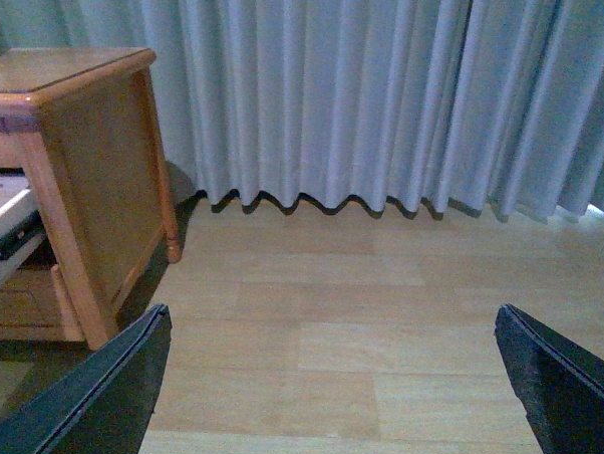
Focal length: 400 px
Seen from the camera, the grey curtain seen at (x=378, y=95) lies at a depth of 1.041 meters.
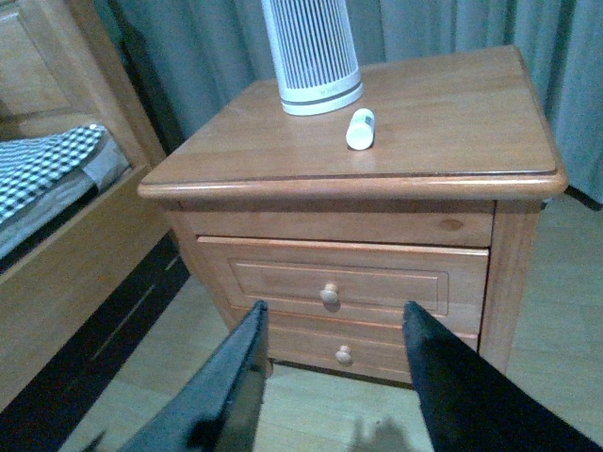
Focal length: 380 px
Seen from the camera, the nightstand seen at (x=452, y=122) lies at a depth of 0.436 meters.
